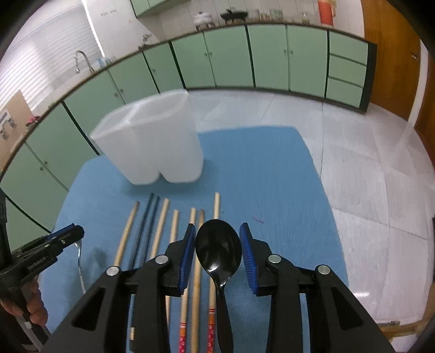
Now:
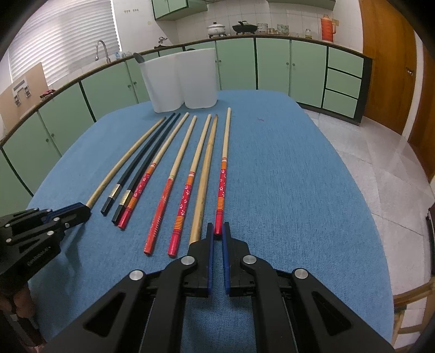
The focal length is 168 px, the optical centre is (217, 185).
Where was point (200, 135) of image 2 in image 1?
hidden
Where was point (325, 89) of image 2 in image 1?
[328, 77]
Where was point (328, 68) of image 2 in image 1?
[330, 55]
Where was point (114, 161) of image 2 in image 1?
hidden
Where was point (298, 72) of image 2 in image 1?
[297, 60]
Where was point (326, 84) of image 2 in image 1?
[329, 72]
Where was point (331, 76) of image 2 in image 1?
[333, 64]
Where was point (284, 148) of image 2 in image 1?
hidden
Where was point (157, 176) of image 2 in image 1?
hidden
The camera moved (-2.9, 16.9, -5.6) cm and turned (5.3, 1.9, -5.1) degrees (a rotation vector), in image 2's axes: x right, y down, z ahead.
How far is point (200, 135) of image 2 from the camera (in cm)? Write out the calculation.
In image 1: hidden, so can't triangulate
Estimated depth ≈ 23.0 cm
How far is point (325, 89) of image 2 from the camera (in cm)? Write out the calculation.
In image 1: (328, 77)
Lens distortion: too large to triangulate
Estimated depth ≈ 118.1 cm
